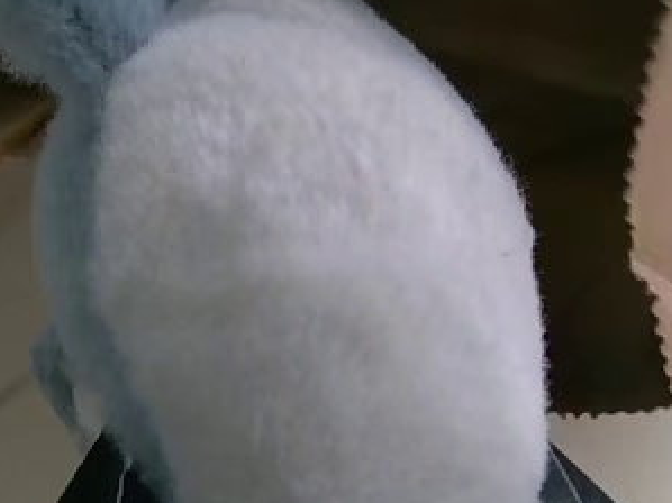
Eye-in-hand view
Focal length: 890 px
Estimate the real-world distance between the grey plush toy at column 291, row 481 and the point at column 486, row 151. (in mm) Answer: roughly 30 mm
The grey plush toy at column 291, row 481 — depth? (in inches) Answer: It's 2.2 in away.
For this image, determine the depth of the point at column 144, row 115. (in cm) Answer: Roughly 6.5 cm.
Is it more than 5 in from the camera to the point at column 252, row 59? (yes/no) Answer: No
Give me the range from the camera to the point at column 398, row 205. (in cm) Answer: 6.2 cm, roughly.
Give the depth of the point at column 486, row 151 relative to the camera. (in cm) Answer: Roughly 7.1 cm.
